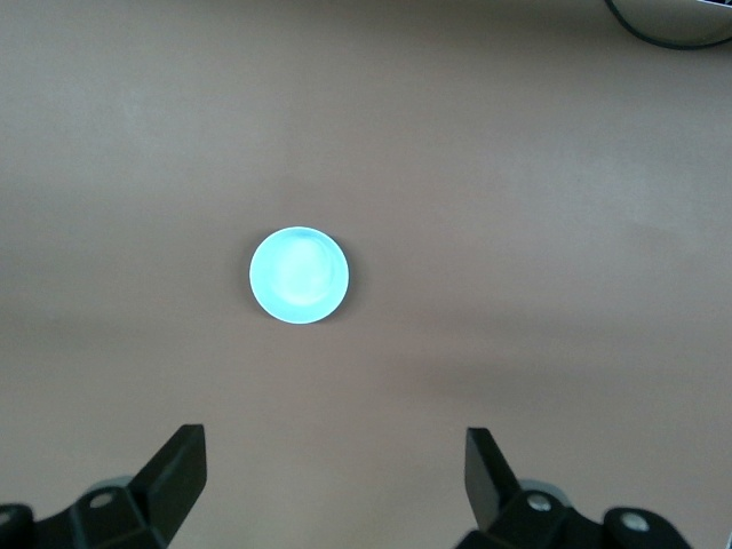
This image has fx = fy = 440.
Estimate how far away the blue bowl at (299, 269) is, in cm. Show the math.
Real span: about 12.1 cm
Edge pixels: (249, 275), (348, 275)
Span in the image = 348 - 249 = 99 px
Distance = focal length * real span / span in the image = 440 * 12.1 / 99 = 53.8 cm
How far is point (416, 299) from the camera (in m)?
0.594
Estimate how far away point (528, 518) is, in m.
0.099
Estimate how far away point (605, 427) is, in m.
0.641
